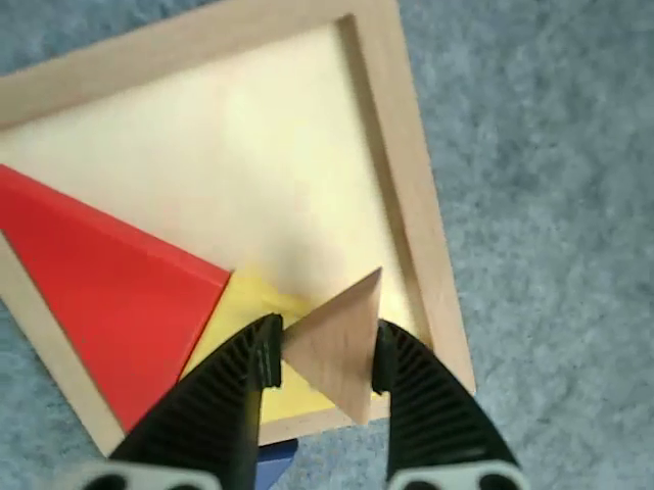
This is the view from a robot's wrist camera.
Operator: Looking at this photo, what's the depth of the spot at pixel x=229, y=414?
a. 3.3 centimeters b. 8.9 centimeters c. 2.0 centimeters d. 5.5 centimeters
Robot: b.
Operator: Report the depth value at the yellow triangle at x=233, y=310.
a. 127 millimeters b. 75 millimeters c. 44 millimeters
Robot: a.
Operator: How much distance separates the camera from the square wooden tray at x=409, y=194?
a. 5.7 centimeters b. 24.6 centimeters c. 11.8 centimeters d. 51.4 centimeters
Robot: c.
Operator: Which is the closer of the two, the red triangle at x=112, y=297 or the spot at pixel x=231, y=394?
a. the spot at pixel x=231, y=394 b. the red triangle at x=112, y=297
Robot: a.
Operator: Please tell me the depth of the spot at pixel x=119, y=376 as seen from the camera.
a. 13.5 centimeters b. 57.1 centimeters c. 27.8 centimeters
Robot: a.
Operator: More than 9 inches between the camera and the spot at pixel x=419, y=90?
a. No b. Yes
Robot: a.
